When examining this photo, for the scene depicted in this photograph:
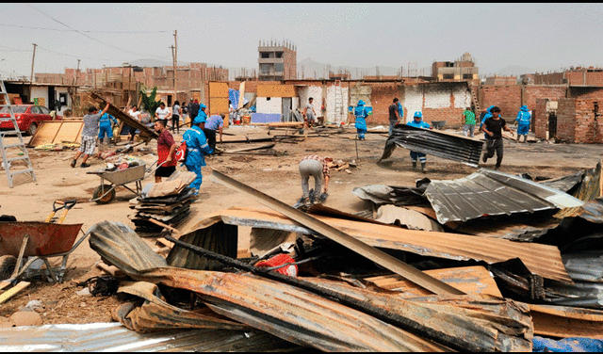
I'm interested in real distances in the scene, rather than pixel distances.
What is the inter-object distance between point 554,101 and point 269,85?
1655cm

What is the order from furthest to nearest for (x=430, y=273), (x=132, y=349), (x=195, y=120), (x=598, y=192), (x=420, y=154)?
(x=420, y=154) → (x=195, y=120) → (x=598, y=192) → (x=430, y=273) → (x=132, y=349)

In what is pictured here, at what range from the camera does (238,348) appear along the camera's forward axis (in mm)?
3441

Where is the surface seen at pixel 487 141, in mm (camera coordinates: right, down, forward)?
(4922, -935, 12578)

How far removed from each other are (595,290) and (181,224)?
18.8ft

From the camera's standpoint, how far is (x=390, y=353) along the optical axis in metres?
2.94

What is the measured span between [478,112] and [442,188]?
25.0 metres

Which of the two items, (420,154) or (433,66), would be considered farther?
(433,66)

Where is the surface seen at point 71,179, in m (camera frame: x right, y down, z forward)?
(-5.82, 0.06, 12.02)

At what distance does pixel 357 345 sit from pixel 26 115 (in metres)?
23.7

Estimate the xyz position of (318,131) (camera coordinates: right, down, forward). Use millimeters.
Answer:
(899, -2356, 24516)

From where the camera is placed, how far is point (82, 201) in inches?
373

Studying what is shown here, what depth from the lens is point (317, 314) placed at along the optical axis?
10.6 feet

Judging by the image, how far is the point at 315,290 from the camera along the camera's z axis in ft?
11.6

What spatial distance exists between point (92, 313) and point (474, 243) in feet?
12.5

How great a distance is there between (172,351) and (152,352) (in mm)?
148

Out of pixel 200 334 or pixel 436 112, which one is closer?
pixel 200 334

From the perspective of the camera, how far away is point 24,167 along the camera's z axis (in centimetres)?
1417

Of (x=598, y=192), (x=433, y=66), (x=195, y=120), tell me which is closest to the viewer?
(x=598, y=192)

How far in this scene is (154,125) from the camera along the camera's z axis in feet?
30.2

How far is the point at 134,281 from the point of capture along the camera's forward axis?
178 inches

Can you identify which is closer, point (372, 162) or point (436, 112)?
point (372, 162)

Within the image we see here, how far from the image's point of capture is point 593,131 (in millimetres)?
19875
